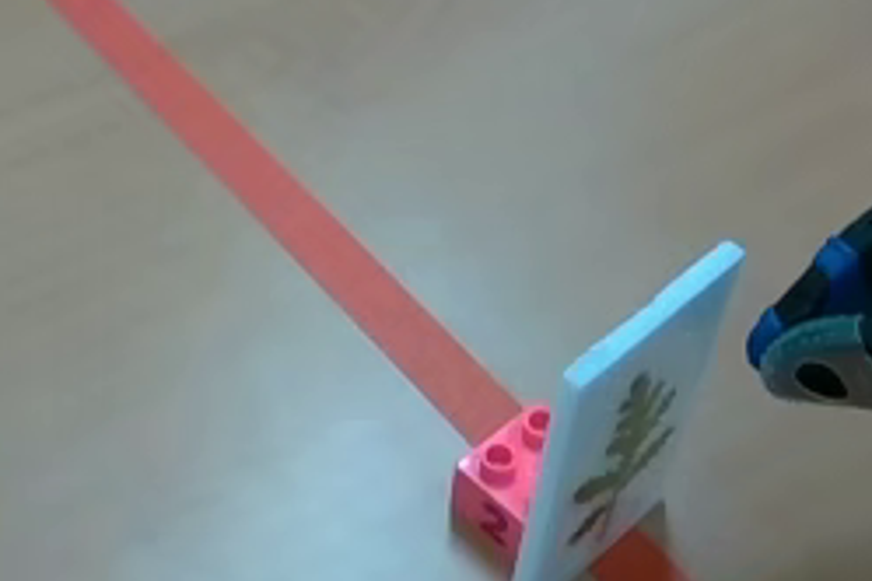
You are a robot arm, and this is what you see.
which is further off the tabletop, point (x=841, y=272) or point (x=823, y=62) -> Point (x=841, y=272)
